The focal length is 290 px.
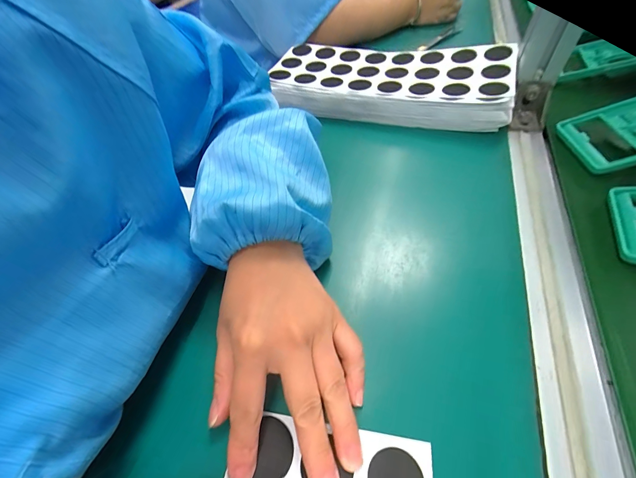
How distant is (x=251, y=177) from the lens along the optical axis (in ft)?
0.634

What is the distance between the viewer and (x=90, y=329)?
14.5cm

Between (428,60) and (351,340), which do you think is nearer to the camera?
(351,340)

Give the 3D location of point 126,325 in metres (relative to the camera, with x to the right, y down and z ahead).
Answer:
(-0.109, 0.049, 0.163)

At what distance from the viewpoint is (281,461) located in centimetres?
16.5

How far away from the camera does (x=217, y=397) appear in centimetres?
17.3

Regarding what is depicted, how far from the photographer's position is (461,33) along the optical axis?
0.529 metres

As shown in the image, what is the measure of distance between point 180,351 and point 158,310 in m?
0.041

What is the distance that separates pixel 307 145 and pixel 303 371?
0.161m

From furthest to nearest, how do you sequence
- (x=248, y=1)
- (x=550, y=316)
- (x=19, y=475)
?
(x=248, y=1) > (x=550, y=316) > (x=19, y=475)

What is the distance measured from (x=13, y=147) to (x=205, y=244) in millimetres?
97

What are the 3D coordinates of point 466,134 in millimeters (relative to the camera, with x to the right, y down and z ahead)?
(173, -121, 332)

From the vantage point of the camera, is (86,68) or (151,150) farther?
(151,150)

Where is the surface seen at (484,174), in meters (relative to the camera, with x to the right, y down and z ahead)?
(0.195, -0.076, 0.333)

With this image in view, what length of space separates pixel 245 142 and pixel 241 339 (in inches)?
5.36

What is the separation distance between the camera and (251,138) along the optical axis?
21.0 centimetres

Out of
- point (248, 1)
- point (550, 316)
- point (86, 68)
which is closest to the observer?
point (86, 68)

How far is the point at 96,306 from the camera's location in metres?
0.150

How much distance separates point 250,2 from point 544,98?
0.489 m

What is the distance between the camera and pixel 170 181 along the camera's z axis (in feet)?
0.641

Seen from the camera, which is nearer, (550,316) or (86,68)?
(86,68)

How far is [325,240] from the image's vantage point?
220 mm

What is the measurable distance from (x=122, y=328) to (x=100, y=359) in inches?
0.73
